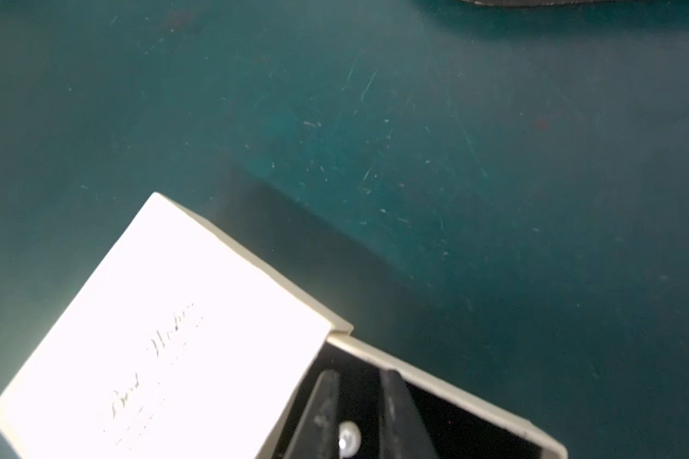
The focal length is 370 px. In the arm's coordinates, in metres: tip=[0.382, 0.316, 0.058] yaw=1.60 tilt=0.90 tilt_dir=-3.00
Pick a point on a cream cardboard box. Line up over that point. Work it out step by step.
Cream cardboard box: at (142, 412)
Where the gripper would land: (355, 393)
Error right in the picture ≈ -0.064 m
Error up in the picture ≈ -0.005 m
Picture right, in the arm's axes = (cos(yaw), sin(yaw)) = (cos(1.60), sin(1.60)) = (-0.029, 1.000)
Picture up, in the arm's axes = (-sin(yaw), cos(yaw)) = (-1.000, -0.029)
Move = error right * picture right + error up * picture up = -0.064 * (-0.029, 1.000) + (-0.005) * (-1.000, -0.029) = (0.007, -0.064) m
New position = tip + move = (0.382, 0.316) + (0.007, -0.064) = (0.389, 0.252) m
Length of the move = sqrt(0.007^2 + (-0.064)^2) = 0.064 m
Lined up to begin with (within 0.02 m)? 0.064 >= 0.02, so no
